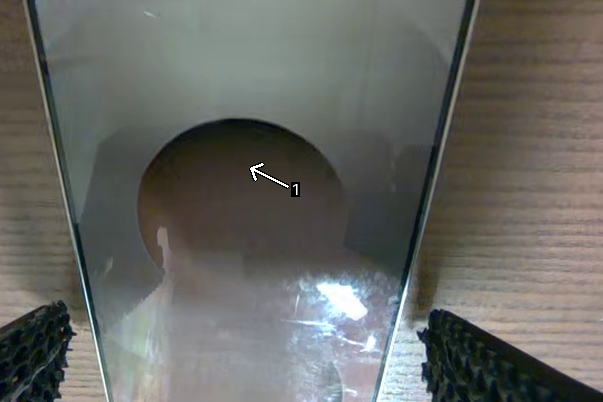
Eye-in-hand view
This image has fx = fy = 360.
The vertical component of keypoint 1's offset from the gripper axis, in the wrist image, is 4.3 centimetres up.
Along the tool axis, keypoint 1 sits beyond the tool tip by 0.6 centimetres.
